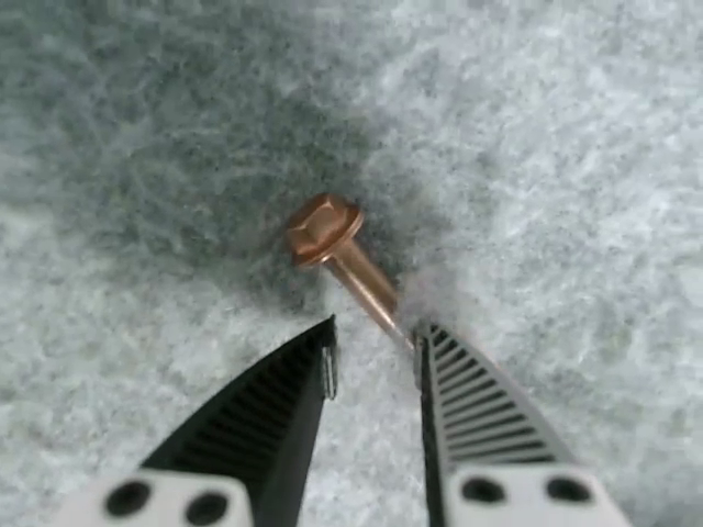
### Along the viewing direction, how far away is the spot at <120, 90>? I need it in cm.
11.0 centimeters

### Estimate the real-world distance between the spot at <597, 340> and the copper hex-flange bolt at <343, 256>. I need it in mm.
83 millimeters

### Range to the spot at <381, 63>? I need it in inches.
4.6 inches

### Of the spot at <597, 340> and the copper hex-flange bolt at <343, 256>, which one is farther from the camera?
The spot at <597, 340>

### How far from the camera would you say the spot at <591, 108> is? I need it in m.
0.127 meters

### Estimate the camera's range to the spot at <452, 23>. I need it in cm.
11.7 centimeters

